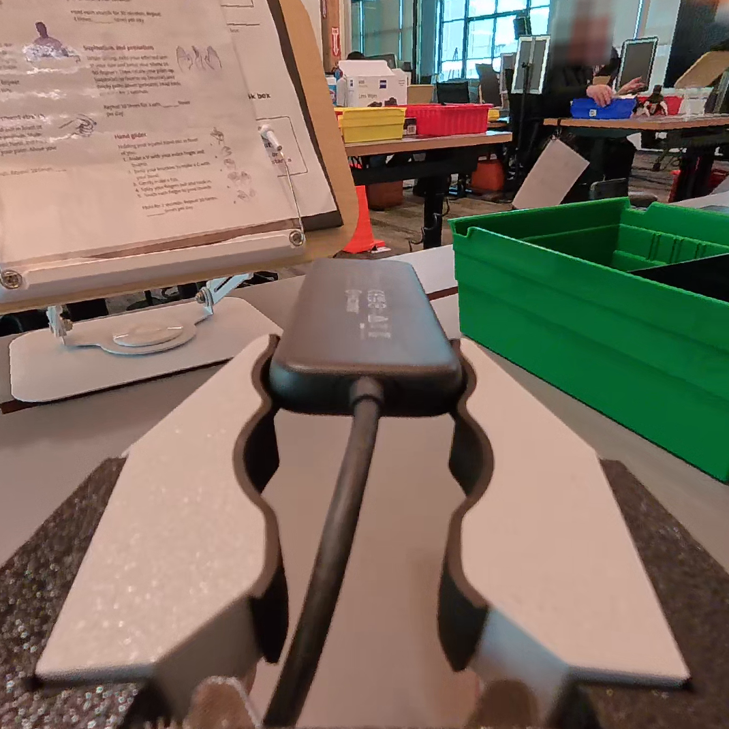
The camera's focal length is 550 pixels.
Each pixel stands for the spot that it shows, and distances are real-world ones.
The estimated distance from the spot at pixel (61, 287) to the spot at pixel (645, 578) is 371mm.
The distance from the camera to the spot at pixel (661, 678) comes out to 60mm.
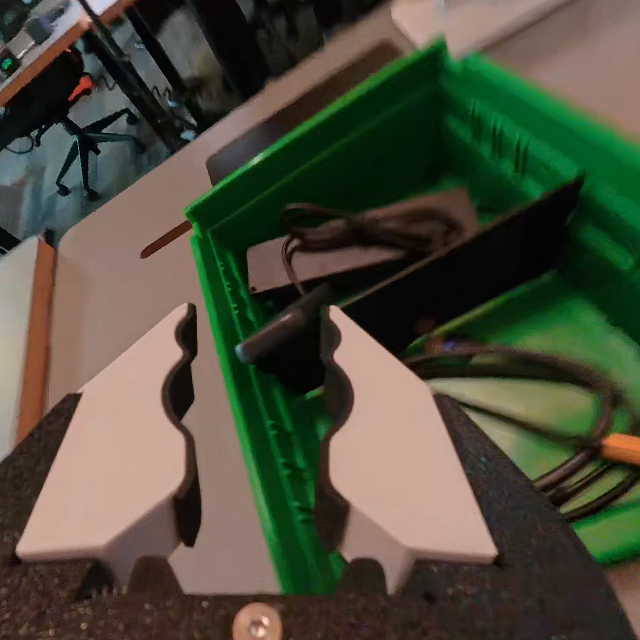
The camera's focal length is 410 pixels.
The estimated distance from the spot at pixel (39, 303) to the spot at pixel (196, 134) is 1597mm.
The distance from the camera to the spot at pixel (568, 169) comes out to 237mm.
